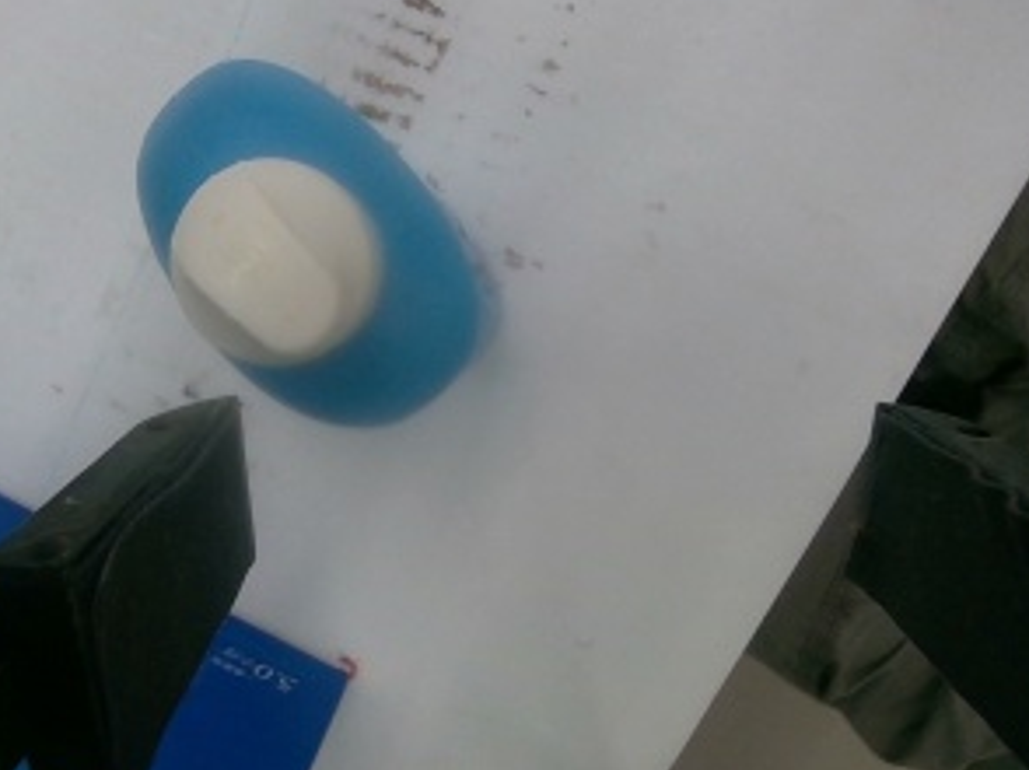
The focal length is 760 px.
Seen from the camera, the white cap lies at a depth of 4 in.
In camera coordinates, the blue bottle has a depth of 4 in.
